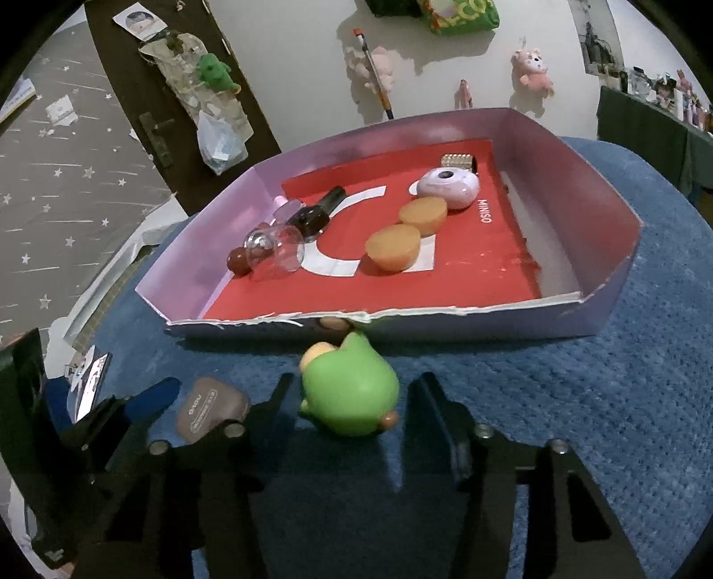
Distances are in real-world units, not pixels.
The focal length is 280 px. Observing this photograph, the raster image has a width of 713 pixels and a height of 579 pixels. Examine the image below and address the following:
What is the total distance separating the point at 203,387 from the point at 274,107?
1594mm

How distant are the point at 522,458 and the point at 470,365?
0.06 metres

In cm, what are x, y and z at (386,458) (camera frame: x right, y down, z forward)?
(1.3, 6.6, 10.9)

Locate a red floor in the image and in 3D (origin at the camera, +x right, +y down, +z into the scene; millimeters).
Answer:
(475, 260), at (76, -32, 161)

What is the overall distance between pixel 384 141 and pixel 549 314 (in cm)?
24.7

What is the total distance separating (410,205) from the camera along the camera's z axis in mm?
200

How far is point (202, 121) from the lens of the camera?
79.5 centimetres

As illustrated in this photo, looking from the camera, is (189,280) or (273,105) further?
(273,105)

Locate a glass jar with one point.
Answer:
(276, 252)

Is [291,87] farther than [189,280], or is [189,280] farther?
[291,87]

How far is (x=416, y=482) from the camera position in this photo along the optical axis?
0.320 feet

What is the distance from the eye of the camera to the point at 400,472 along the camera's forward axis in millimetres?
103

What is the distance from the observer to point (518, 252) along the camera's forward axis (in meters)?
0.15

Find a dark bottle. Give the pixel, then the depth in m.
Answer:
[314,216], 0.239 m

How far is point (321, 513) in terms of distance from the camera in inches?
3.89

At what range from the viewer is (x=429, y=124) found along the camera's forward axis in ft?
0.74

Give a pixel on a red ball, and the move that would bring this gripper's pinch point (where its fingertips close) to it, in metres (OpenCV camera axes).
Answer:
[239,262], offset (-0.112, -0.081, 0.109)

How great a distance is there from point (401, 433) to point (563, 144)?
0.19 m

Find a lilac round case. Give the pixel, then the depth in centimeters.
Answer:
(448, 187), 18.9 centimeters

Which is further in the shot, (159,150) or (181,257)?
(159,150)

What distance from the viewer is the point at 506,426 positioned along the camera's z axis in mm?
98

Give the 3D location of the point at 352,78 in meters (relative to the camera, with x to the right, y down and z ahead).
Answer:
(-0.024, -1.136, 0.984)

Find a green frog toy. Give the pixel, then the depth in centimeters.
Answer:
(350, 394), 10.3 centimeters
